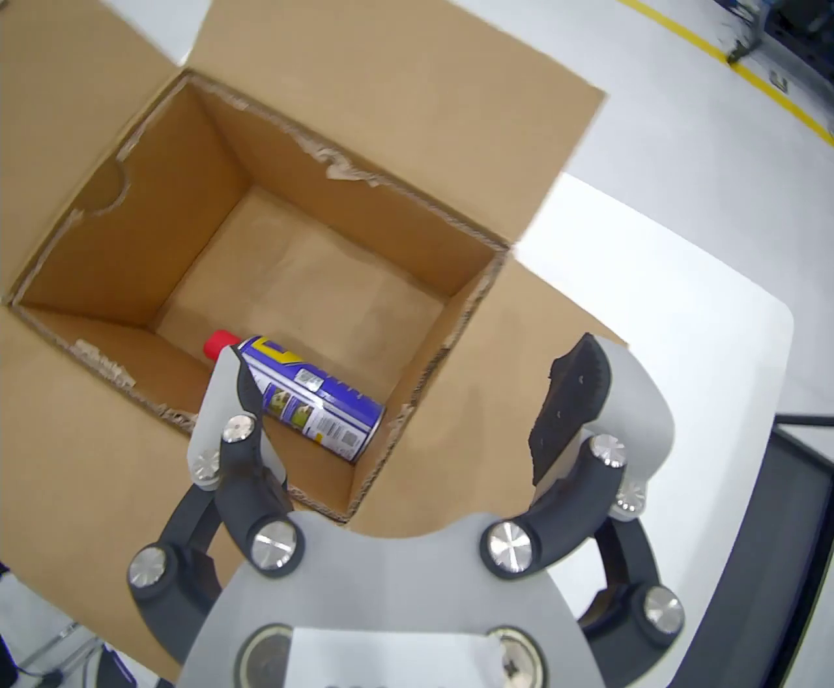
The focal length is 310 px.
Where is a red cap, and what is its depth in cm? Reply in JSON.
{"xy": [227, 335], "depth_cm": 32.9}
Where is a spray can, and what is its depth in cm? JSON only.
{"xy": [308, 400], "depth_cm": 30.0}
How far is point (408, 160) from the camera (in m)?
0.227
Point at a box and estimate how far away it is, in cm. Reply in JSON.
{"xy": [337, 178], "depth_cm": 26.4}
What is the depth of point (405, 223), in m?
0.281
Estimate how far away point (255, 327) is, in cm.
37.0
